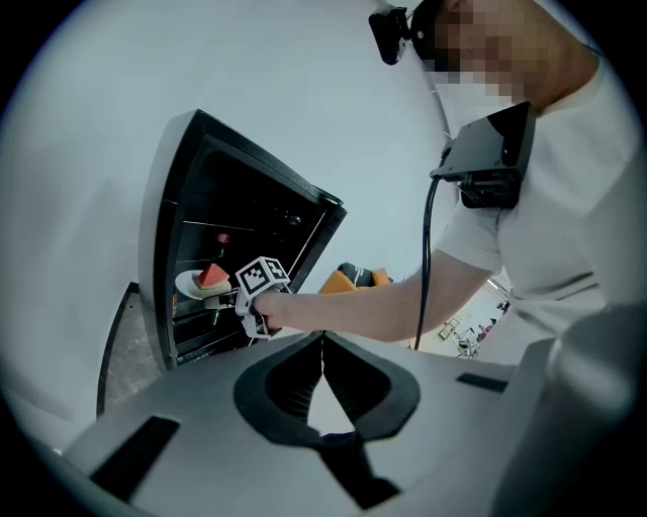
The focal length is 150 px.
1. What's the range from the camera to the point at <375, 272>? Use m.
1.998 m
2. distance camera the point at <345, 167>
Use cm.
99.0 cm
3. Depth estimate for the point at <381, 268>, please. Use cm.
213.7 cm
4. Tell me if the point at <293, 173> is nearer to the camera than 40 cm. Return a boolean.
true
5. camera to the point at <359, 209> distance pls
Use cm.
129.4 cm
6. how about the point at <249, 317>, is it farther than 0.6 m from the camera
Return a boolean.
false
